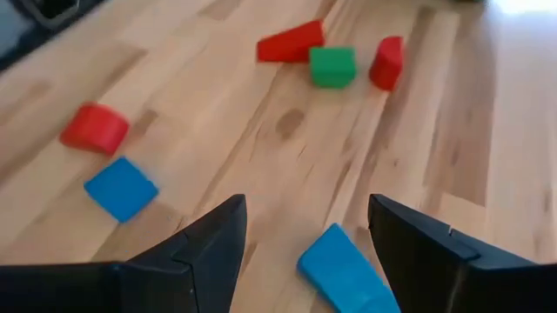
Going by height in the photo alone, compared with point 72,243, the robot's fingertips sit higher.
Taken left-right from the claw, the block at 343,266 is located 2.3 cm right.
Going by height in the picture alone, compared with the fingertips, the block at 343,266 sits lower.
